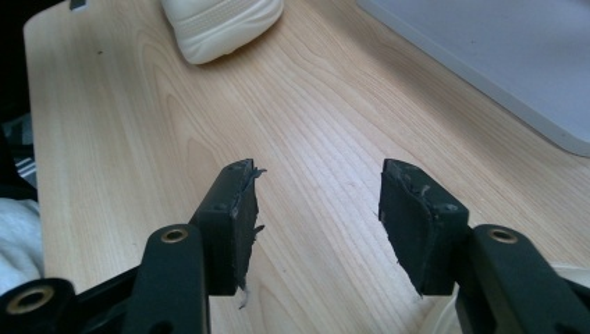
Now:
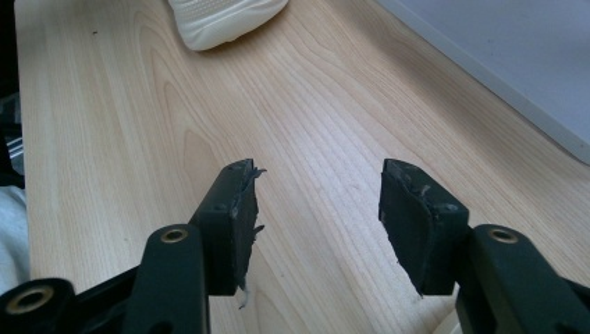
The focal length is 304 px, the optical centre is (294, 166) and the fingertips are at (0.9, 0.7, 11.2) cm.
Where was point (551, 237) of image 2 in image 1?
[539, 222]
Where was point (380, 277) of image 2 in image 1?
[377, 268]
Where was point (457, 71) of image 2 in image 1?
[443, 71]
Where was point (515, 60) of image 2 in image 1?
[498, 58]
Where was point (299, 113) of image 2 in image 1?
[295, 118]
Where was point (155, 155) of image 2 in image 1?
[160, 163]
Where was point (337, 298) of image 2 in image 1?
[337, 289]
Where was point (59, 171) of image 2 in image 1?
[69, 183]
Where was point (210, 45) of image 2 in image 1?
[210, 58]
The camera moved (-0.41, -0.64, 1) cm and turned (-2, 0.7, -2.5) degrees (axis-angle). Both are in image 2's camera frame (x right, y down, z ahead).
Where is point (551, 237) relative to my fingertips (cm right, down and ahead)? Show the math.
Same point in image 1: (539, 222)
Lens distortion: small
Corrected for the turn = (539, 222) rotated by (2, -0.7, 2.5) degrees = (529, 221)
Parallax in x = 529 - 551 = -22 px
Pixels from centre = 529 - 294 = 235 px
Depth = (focal length * move right - pixels from centre * move ahead) / parallax = (304 * (-0.41) - 235 * 1) / (-22) = (-124.64 - 235) / (-22) = -359.64 / (-22) = 16.3 cm
Right of the camera ≈ 14.0 cm
Down from the camera ≈ 3.9 cm
Offset = (right, down, depth) - fingertips = (14.0, 3.9, 16.3) - (0.9, 0.7, 11.2) = (13.1, 3.2, 5.1) cm
Between the fingers? no
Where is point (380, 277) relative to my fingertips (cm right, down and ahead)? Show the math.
Same point in image 1: (377, 268)
Lens distortion: small
Corrected for the turn = (377, 268) rotated by (2, -0.7, 2.5) degrees = (368, 259)
Parallax in y = 259 - 277 = -18 px
Pixels from centre = 259 - 166 = 93 px
Depth = (focal length * move down - pixels from centre * move ahead) / parallax = (304 * (-0.64) - 93 * 1) / (-18) = (-194.56 - 93) / (-18) = -287.56 / (-18) = 16.0 cm
Right of the camera = (x - centre x) * depth / focal length = (380 - 294) * 16.0 / 304 = 4.5 cm
Down from the camera = (y - centre y) * depth / focal length = (277 - 166) * 16.0 / 304 = 5.8 cm
Offset = (right, down, depth) - fingertips = (4.5, 5.8, 16.0) - (0.9, 0.7, 11.2) = (3.6, 5.1, 4.8) cm
Between the fingers? no
